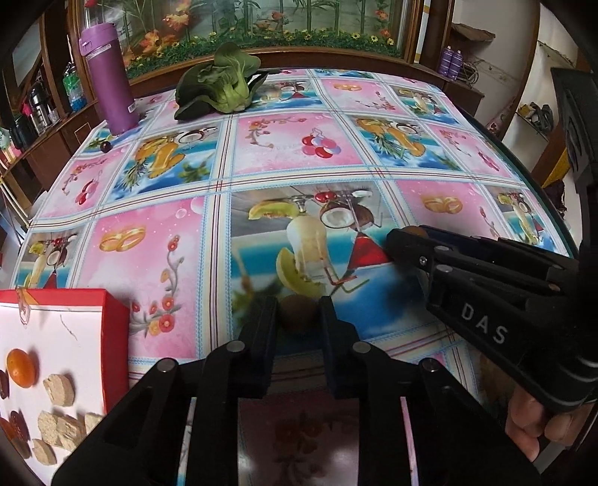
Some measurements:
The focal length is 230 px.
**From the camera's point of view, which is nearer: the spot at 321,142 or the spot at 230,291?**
The spot at 230,291 is nearer the lens.

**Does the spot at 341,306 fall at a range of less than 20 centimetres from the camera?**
yep

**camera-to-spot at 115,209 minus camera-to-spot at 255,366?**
The spot at 115,209 is farther by 10.0 centimetres.

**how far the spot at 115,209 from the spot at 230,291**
My estimate is 15.5 centimetres.

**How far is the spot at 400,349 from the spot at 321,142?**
About 20.7 centimetres, straight-line.

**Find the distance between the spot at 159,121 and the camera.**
The spot at 159,121 sits about 28.0 centimetres away.

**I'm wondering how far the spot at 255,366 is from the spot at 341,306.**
7.2 centimetres

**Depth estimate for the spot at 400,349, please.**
That's 11.5 centimetres.

